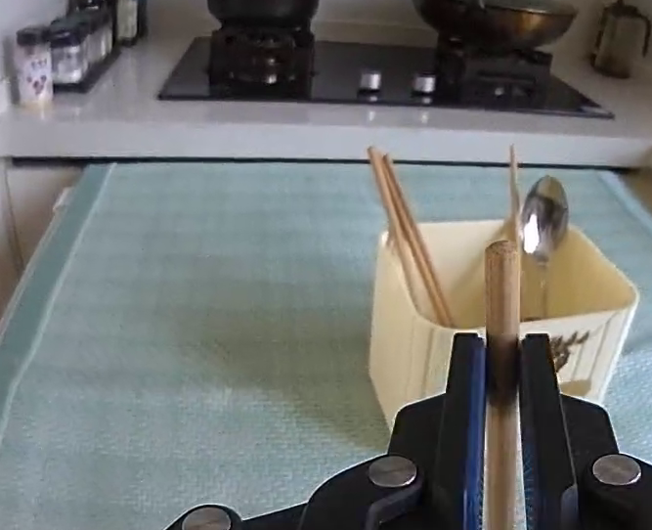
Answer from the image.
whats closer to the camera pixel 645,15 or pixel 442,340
pixel 442,340
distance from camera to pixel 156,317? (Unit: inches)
21.2 inches
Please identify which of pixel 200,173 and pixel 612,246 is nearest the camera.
pixel 612,246
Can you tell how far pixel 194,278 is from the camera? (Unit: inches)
23.3 inches
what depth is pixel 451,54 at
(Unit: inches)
42.0 inches
